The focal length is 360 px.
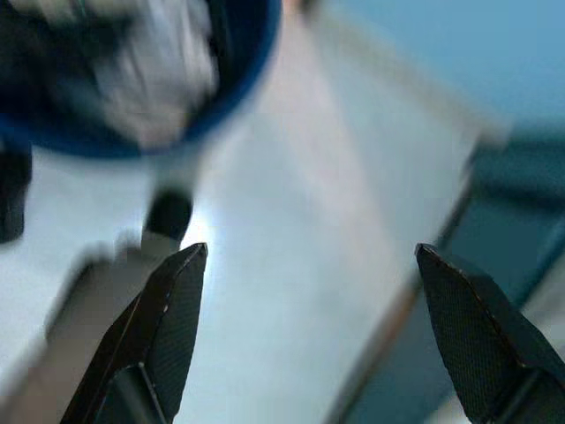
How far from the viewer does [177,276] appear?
8.8cm

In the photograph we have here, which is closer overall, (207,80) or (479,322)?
(479,322)

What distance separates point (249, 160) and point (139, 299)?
0.501m

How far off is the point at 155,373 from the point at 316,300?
1.968 ft

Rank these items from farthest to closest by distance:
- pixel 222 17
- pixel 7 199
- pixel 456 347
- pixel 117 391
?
1. pixel 7 199
2. pixel 222 17
3. pixel 456 347
4. pixel 117 391

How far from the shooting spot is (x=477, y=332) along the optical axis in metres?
0.079

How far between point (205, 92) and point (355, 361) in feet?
1.879

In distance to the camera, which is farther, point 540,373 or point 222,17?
point 222,17

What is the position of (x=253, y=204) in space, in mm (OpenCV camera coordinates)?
(-48, -5, 586)

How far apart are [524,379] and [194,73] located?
0.412m

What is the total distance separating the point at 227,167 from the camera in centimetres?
56.5

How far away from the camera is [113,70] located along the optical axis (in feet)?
1.279

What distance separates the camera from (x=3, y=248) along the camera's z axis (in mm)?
519

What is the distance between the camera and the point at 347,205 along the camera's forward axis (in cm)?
63.0

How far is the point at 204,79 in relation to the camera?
1.343 feet

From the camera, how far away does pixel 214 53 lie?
1.345ft

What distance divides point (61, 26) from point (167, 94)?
0.386ft

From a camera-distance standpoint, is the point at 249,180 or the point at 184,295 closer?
the point at 184,295

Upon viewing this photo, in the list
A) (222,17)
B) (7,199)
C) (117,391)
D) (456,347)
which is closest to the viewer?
(117,391)

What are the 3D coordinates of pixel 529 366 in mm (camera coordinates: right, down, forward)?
(45, 29, 66)

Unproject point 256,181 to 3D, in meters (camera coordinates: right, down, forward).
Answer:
(-0.043, -0.043, 0.580)

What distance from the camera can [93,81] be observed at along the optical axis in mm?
385

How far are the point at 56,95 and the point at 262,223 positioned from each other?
0.335m
